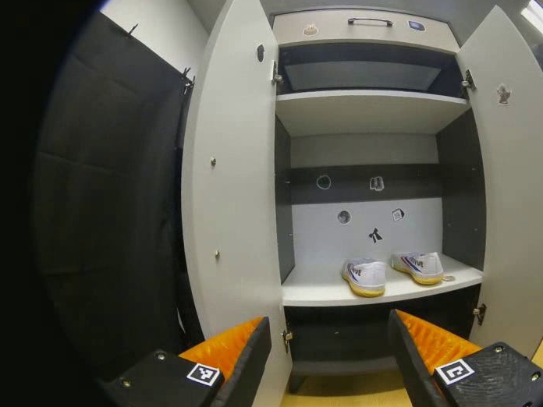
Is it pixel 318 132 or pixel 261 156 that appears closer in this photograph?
pixel 261 156

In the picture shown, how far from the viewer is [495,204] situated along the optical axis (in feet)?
1.15

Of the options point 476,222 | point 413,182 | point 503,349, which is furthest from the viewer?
point 413,182

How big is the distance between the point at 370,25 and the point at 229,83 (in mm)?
471

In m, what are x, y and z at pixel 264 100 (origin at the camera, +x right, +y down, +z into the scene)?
(-0.022, -0.232, 0.465)

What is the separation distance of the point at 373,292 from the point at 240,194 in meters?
0.33

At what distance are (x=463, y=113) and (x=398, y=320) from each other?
61.6 centimetres

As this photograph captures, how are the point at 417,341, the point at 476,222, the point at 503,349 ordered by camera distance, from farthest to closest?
the point at 476,222
the point at 417,341
the point at 503,349

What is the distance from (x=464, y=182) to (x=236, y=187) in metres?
0.55

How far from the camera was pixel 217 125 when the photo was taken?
0.939 ft

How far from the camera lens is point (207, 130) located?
265 mm

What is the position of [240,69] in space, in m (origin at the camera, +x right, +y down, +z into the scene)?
(-0.061, -0.237, 0.340)

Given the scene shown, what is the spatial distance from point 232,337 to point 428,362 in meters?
0.10

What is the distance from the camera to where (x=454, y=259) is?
21.31 inches

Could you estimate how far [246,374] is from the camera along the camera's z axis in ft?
0.30

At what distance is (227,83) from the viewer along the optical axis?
30.2cm

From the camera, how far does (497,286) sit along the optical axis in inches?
12.91

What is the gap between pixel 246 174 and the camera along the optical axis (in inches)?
15.06

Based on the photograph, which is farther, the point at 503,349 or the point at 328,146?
the point at 328,146

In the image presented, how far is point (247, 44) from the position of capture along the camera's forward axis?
1.149 feet

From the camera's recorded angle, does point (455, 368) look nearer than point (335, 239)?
Yes

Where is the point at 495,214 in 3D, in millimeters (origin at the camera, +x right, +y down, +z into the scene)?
(448, 31, 353)

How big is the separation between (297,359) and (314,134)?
0.73m
